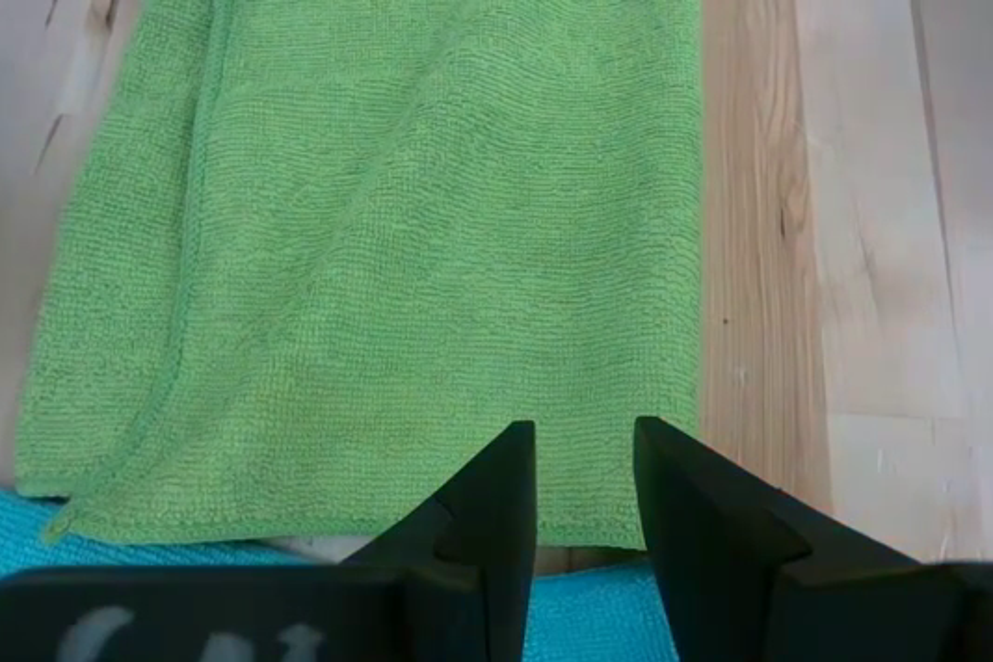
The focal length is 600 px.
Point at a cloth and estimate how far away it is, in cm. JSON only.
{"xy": [378, 261], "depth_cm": 19.2}
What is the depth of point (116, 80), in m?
0.209
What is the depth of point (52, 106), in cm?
20.8
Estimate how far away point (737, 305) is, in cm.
19.1
